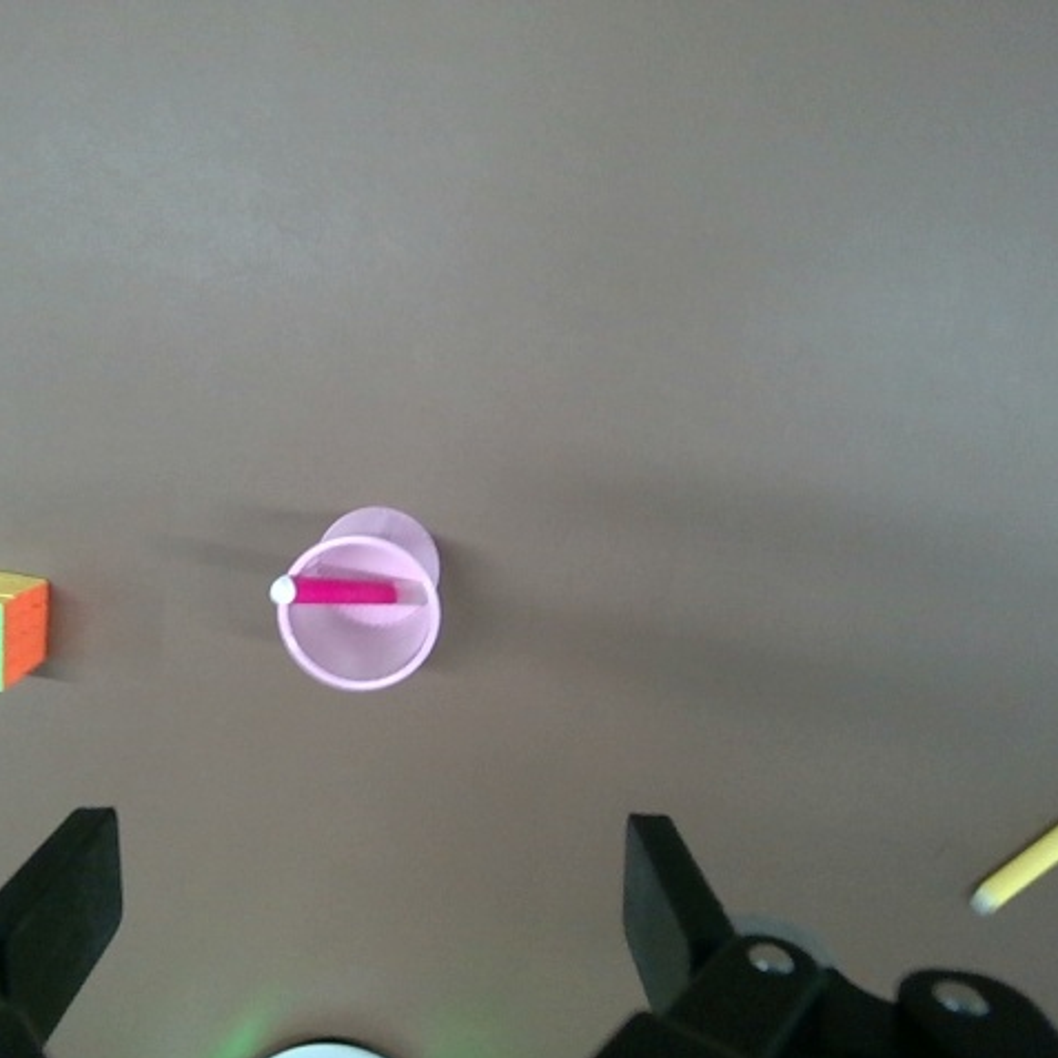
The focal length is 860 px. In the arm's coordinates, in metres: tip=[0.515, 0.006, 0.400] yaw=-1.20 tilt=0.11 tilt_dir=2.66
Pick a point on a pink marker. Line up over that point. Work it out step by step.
Pink marker: at (291, 588)
Spot straight below the gripper: (461, 538)
Error right in the image ≈ -0.086 m
Error up in the image ≈ -0.009 m
Image right, in the arm's axes = (cos(yaw), sin(yaw)) = (cos(-1.20), sin(-1.20)) = (0.362, -0.932)
Image up, in the arm's axes = (-sin(yaw), cos(yaw)) = (0.932, 0.362)
Move = error right × image right + error up × image up = -0.086 × (0.362, -0.932) + (-0.009) × (0.932, 0.362) = (-0.040, 0.077) m
Goal = tip + move = (0.515, 0.006) + (-0.040, 0.077) = (0.475, 0.083) m
Length of the move = √((-0.040)² + 0.077²) = 0.087 m
Lined up before moving (within 0.02 m)? 0.087 ≥ 0.02, so no
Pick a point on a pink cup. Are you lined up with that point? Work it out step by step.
Pink cup: at (355, 648)
Spot straight below the gripper: (461, 538)
Error right in the image ≈ -0.065 m
Error up in the image ≈ -0.062 m
Image right, in the arm's axes = (cos(yaw), sin(yaw)) = (cos(-1.20), sin(-1.20)) = (0.362, -0.932)
Image up, in the arm's axes = (-sin(yaw), cos(yaw)) = (0.932, 0.362)
Move = error right × image right + error up × image up = -0.065 × (0.362, -0.932) + (-0.062) × (0.932, 0.362) = (-0.081, 0.038) m
Goal = tip + move = (0.515, 0.006) + (-0.081, 0.038) = (0.434, 0.044) m
Length of the move = √((-0.081)² + 0.038²) = 0.089 m
Lined up (within 0.02 m)? 0.089 ≥ 0.02, so no
